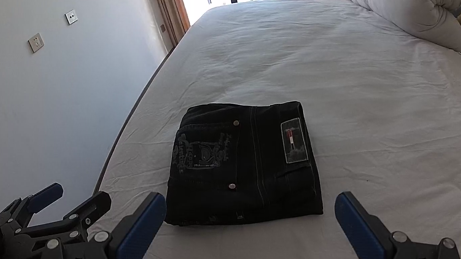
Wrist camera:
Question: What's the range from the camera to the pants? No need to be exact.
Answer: 0.33m

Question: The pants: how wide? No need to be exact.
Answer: 0.24m

